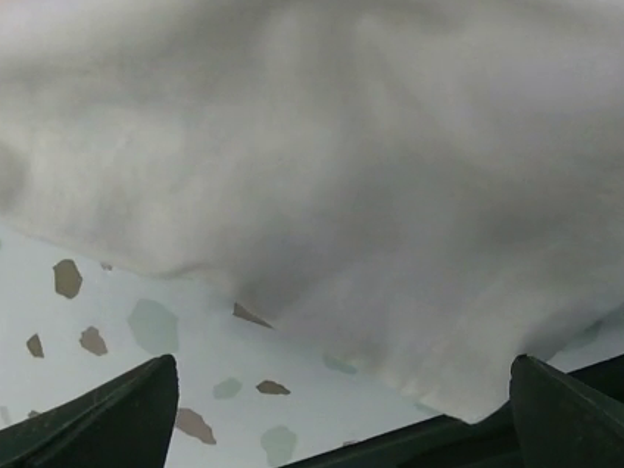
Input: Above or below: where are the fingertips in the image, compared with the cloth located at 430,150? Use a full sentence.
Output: The fingertips appear below the cloth located at 430,150 in the image.
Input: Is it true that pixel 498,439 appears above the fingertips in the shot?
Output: No.
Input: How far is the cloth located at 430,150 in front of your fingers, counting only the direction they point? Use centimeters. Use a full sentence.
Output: The gripper's remaining advance to be level with the cloth located at 430,150 is 2.8 cm.
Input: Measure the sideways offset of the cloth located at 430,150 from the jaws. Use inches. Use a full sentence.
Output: The off-center distance of the cloth located at 430,150 from the gripper centerline is 0.8 in to the right.
